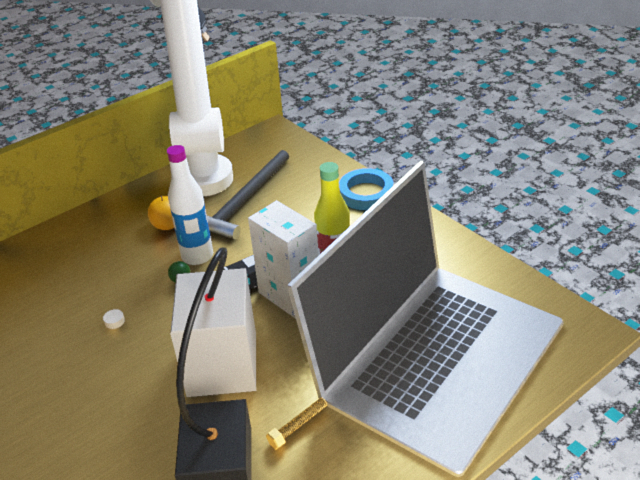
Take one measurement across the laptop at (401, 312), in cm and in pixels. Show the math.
True size: about 34.9 cm
Edge pixels: (334, 241), (500, 418)
Apparent size = sqrt((500 - 334)^2 + (418 - 241)^2) = 243 px
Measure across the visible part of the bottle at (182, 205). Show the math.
True size: about 5.9 cm
Edge pixels: (170, 208), (203, 201)
Apparent size = sqrt((203 - 170)^2 + (208 - 201)^2) = 34 px
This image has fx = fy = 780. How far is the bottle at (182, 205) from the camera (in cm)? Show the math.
Distance = focal length * true size / apparent size = 780 * 5.9 / 34 = 135.4 cm
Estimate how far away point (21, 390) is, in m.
1.228
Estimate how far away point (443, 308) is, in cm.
129.6
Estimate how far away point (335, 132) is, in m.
3.179
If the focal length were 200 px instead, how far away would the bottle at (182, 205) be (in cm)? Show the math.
Distance = focal length * true size / apparent size = 200 * 5.9 / 34 = 34.7 cm
